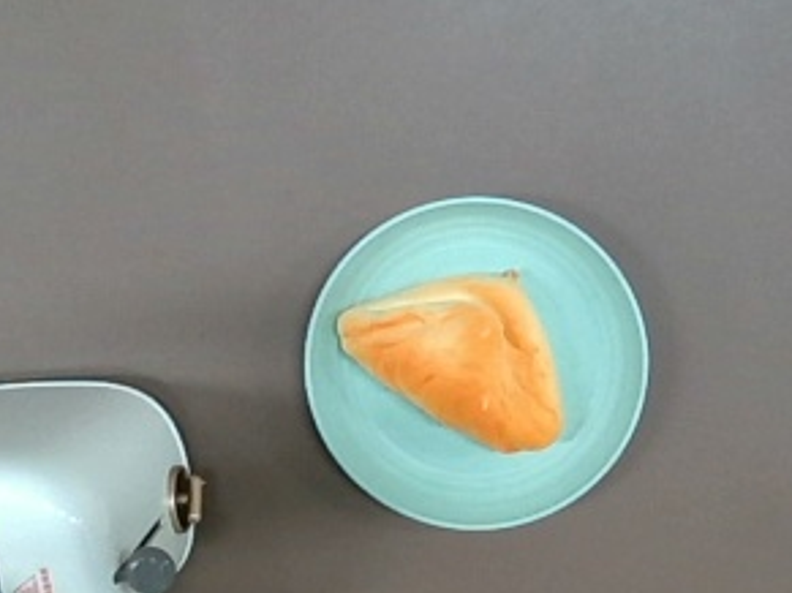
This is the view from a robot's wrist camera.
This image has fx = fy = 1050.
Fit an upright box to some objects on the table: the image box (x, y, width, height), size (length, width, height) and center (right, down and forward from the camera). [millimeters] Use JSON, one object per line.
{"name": "light green plate", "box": [305, 196, 343, 334], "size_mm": [196, 194, 19], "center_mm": [47, 41, 621]}

